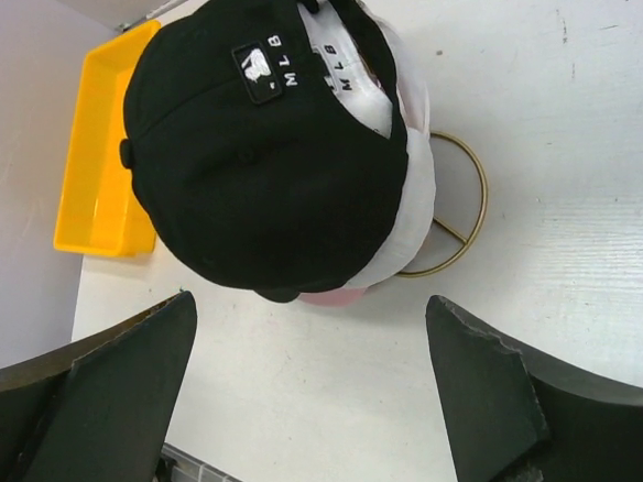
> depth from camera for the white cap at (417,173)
24.8 centimetres
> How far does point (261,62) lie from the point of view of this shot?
21.3 centimetres
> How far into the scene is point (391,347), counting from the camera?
41.4 centimetres
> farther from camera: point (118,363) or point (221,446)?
point (221,446)
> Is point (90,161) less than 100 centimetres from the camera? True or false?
true
